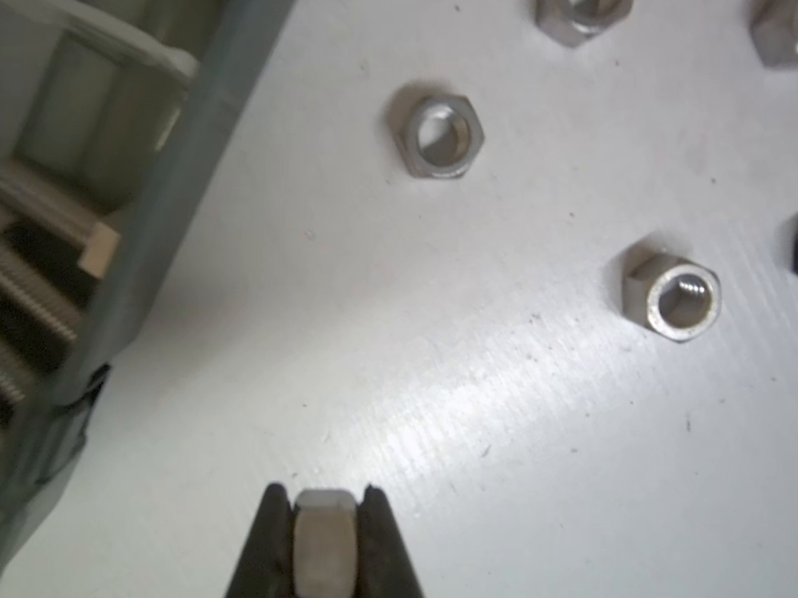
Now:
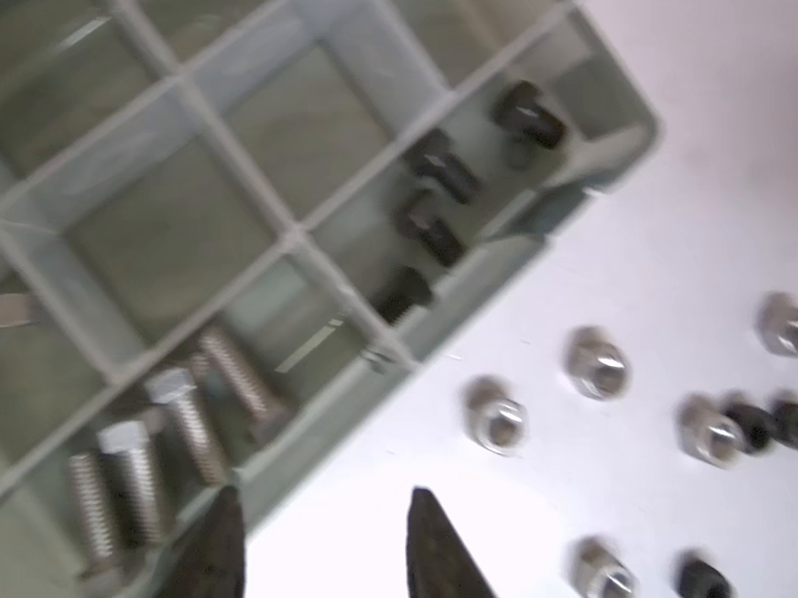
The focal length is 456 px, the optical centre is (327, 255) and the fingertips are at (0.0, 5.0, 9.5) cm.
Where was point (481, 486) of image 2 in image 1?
[435, 251]
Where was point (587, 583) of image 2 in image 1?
[641, 304]
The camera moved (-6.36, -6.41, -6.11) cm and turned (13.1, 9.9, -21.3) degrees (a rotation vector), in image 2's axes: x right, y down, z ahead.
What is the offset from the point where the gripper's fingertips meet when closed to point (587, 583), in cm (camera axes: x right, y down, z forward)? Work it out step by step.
In image 1: (641, 304)
Lens distortion: small
With the camera's turn undone = (641, 304) rotated by (-13.1, -9.9, 21.3) degrees = (500, 500)
Parallax in x = 500 - 587 = -87 px
Pixels from centre = 500 - 327 = 173 px
Depth = (focal length × move right - pixels from centre × move ahead) / parallax = (456 × (-6.36) - 173 × (-6.11)) / (-87) = (-2900.16 - (-1057.03)) / (-87) = -1843.13 / (-87) = 21.2 cm
Right of the camera ≈ 12.2 cm
Down from the camera ≈ 14.4 cm
From the fingertips = (right, down, depth) - fingertips = (12.2, 14.4, 21.2) - (0.0, 5.0, 9.5) = (12.2, 9.4, 11.7) cm
Would closing now pinch that exact spot? no
